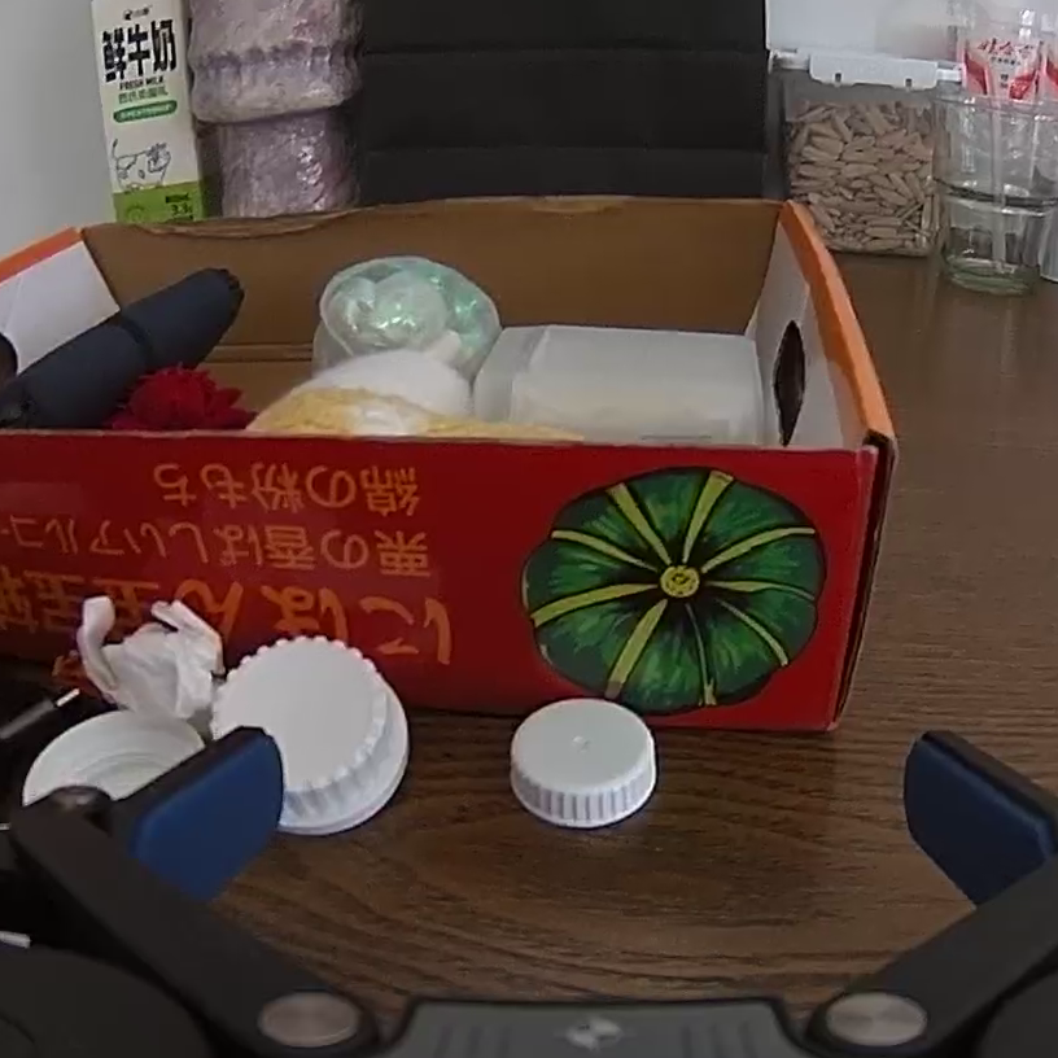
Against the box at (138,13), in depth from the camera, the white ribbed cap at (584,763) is closer.
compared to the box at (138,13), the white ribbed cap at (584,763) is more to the right in this shot.
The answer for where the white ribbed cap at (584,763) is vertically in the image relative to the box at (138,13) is down.
